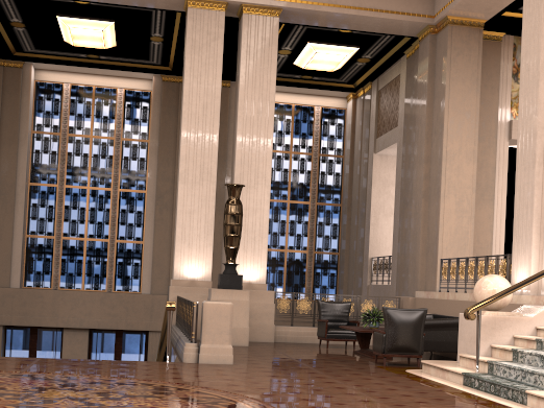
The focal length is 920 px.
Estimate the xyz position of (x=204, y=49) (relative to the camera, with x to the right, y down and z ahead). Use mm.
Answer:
(-1247, -2882, 17613)

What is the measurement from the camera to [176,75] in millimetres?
24173

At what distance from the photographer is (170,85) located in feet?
79.6

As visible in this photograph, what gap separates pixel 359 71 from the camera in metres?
23.1

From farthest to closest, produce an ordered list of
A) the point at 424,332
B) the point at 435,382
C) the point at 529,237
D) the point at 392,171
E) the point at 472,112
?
1. the point at 392,171
2. the point at 472,112
3. the point at 424,332
4. the point at 529,237
5. the point at 435,382

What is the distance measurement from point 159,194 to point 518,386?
52.5 feet

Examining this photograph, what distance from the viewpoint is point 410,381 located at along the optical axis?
1068 centimetres

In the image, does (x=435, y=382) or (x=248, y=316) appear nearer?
(x=435, y=382)

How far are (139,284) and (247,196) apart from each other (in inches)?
307

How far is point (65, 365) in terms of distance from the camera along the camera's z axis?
35.4 feet

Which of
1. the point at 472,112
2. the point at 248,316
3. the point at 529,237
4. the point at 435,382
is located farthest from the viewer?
the point at 472,112

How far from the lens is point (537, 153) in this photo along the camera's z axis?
12679 mm

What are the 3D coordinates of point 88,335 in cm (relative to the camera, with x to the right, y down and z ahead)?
(-462, 332, 2329)

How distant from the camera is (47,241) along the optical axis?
2411 centimetres

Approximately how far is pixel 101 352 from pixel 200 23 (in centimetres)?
980

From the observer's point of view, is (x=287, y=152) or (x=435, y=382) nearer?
(x=435, y=382)

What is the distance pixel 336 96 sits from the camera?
25472mm

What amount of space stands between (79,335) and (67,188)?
12.7 ft

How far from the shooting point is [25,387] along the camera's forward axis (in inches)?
338

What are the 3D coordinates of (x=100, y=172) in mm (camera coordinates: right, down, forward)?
(-4458, -795, 24443)

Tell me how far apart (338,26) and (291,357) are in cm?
790

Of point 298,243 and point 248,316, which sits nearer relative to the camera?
point 248,316

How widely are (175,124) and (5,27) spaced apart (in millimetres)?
4914
